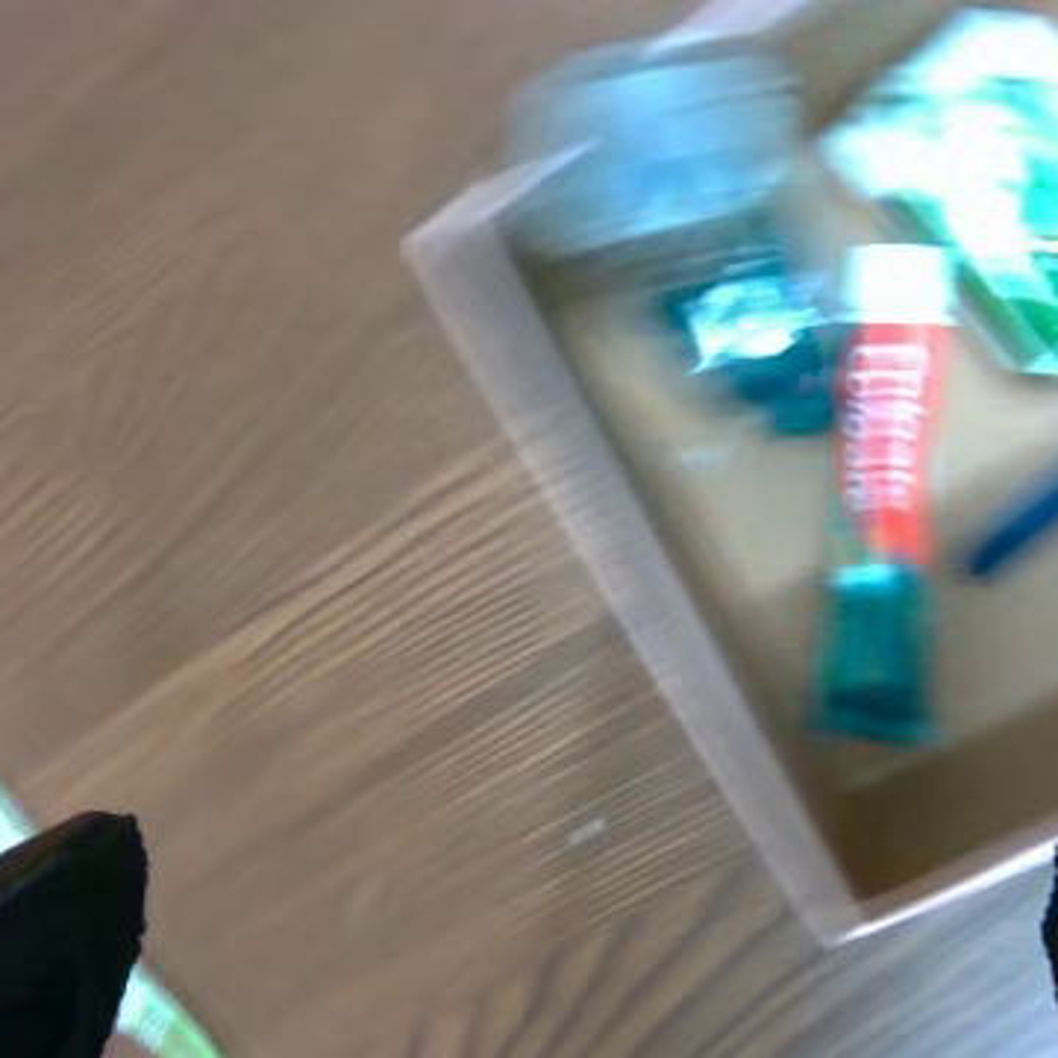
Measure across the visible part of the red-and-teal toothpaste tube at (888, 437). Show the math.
Real size ≈ 15.0 cm
Opposite edges: (875, 738), (897, 245)
Size in pixels = √((897 − 875)² + (738 − 245)²) = 493 px
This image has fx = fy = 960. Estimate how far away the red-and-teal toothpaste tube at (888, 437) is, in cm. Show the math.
Distance = focal length × real size / size in pixels = 960 × 15.0 / 493 = 29.2 cm
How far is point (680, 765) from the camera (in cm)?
31.5
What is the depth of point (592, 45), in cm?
31.4
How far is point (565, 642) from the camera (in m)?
0.324
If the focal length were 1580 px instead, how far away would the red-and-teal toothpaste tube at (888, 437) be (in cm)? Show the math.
Distance = focal length × real size / size in pixels = 1580 × 15.0 / 493 = 48.1 cm
